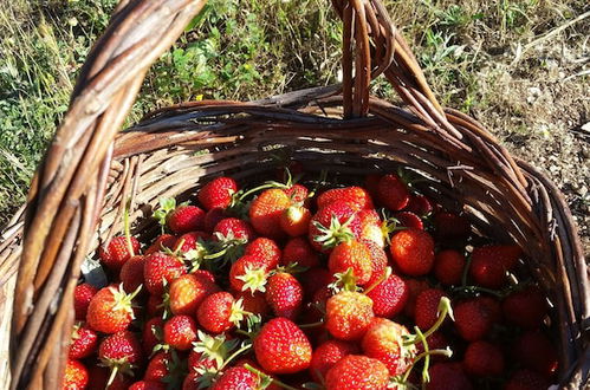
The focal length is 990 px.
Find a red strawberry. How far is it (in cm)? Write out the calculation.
Pixel: (283, 348)
Edge pixels: (261, 329), (306, 368)
Size in the image = √((306 - 261)² + (368 - 329)²) = 60 px
True size ≈ 3.1 cm
Depth = focal length × true size / size in the image = 990 × 3.1 / 60 = 51.1 cm
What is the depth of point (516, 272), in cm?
57.9
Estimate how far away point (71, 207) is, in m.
0.40
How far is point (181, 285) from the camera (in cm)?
55.1
